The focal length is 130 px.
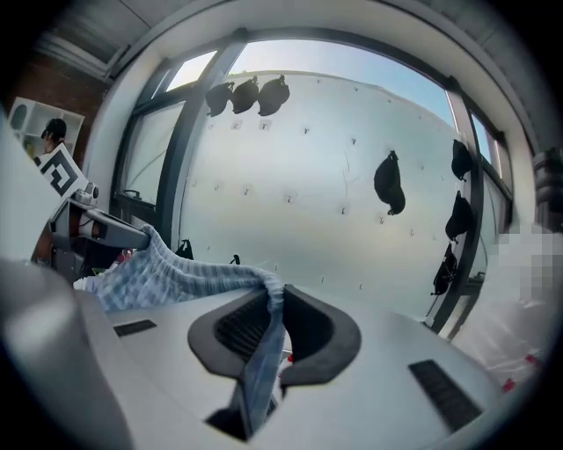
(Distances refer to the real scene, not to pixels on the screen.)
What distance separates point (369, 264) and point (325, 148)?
522 mm

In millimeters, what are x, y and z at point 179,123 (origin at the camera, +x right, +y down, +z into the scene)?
(-527, -518, 499)

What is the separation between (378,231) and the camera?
1.569 feet

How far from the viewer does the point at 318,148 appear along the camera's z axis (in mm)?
496

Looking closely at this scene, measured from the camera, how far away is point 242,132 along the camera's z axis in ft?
1.784

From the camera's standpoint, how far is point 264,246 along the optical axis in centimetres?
56.5

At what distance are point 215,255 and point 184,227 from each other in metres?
0.248

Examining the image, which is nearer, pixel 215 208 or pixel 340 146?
pixel 340 146

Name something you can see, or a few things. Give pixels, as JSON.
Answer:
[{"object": "fabric", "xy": [259, 352]}]

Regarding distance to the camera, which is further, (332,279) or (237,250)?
(237,250)

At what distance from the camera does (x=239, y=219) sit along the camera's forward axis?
1.882 ft

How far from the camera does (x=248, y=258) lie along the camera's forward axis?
0.581m

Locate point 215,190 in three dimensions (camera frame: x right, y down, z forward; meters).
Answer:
(-0.300, -0.150, 0.585)

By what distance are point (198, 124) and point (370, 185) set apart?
0.907 metres

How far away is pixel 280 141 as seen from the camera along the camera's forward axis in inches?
20.47

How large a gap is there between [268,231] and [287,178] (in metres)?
0.233

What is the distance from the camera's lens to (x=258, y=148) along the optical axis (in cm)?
53.8
